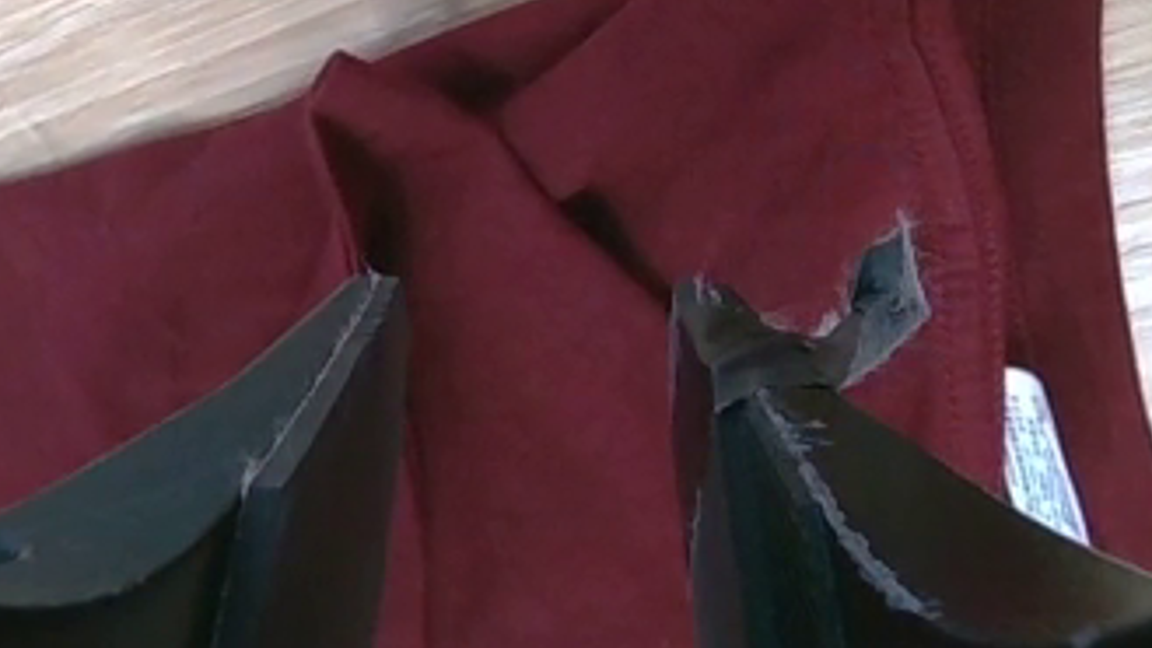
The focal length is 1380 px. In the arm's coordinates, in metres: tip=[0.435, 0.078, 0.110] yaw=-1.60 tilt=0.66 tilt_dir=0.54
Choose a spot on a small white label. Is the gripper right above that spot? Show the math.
Small white label: pixel (1031, 467)
Where the gripper would land: (723, 117)
Gap right in the image ≈ 0.051 m
Gap up in the image ≈ -0.059 m
Image right, in the arm's axes = (cos(yaw), sin(yaw)) = (cos(-1.60), sin(-1.60)) = (-0.029, -1.000)
Image up, in the arm's axes = (-sin(yaw), cos(yaw)) = (1.000, -0.029)
Move = gap right · image right + gap up · image up = 0.051 · (-0.029, -1.000) + (-0.059) · (1.000, -0.029) = (-0.060, -0.049) m
New position = tip + move = (0.435, 0.078) + (-0.060, -0.049) = (0.375, 0.029) m
Length of the move = √((-0.060)² + (-0.049)²) = 0.077 m
Lined up (within 0.02 m)? 0.077 ≥ 0.02, so no
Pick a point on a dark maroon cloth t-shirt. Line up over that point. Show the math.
Dark maroon cloth t-shirt: pixel (859, 64)
Where the gripper would land: (723, 117)
Gap right in the image ≈ 0.022 m
Gap up in the image ≈ 0.014 m
Image right, in the arm's axes = (cos(yaw), sin(yaw)) = (cos(-1.60), sin(-1.60)) = (-0.029, -1.000)
Image up, in the arm's axes = (-sin(yaw), cos(yaw)) = (1.000, -0.029)
Move = gap right · image right + gap up · image up = 0.022 · (-0.029, -1.000) + 0.014 · (1.000, -0.029) = (0.013, -0.022) m
New position = tip + move = (0.435, 0.078) + (0.013, -0.022) = (0.448, 0.056) m
Length of the move = √(0.013² + (-0.022)²) = 0.026 m
Lined up already (within 0.02 m)? 0.026 ≥ 0.02, so no
